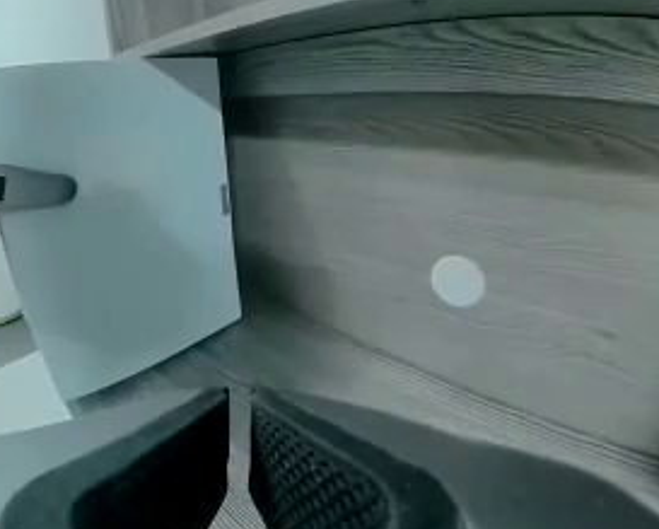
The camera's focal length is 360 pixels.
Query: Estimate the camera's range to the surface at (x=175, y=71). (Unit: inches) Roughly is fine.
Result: Depth: 12 inches.
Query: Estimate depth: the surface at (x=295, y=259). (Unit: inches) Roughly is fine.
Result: Depth: 18 inches.
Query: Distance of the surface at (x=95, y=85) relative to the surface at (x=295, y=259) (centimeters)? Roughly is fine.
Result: Around 30 centimeters, point to point.
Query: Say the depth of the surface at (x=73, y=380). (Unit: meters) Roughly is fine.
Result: Somewhere near 0.30 meters.
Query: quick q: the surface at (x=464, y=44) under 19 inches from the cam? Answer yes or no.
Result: yes
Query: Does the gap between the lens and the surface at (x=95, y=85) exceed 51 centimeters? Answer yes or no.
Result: no
